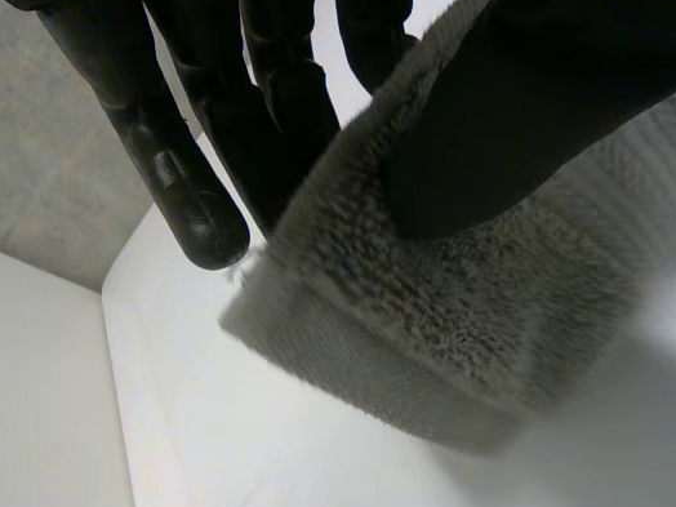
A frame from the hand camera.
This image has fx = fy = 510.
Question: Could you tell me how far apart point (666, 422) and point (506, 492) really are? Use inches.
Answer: 3.1 in.

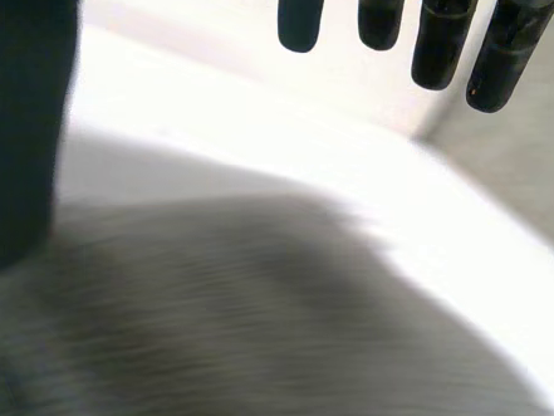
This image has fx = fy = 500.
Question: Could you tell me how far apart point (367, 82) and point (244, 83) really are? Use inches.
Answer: 8.3 in.

